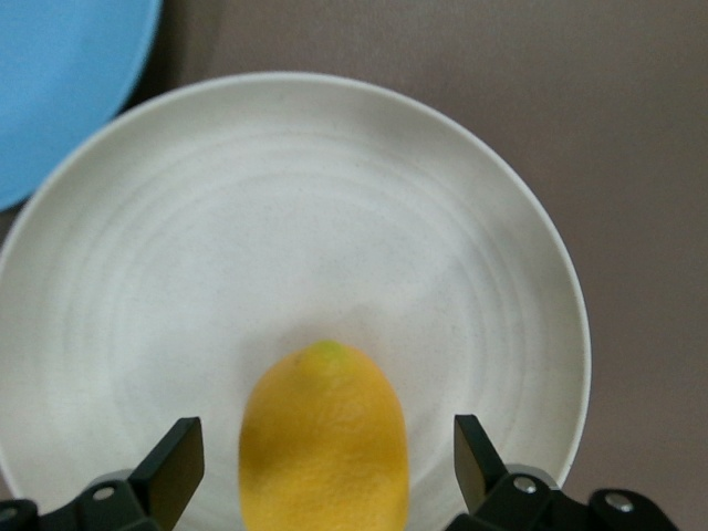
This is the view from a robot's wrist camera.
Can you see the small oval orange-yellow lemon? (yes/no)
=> yes
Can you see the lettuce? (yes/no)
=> no
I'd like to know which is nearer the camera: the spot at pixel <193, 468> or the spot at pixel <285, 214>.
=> spot at pixel <193, 468>
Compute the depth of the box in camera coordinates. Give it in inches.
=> box not visible
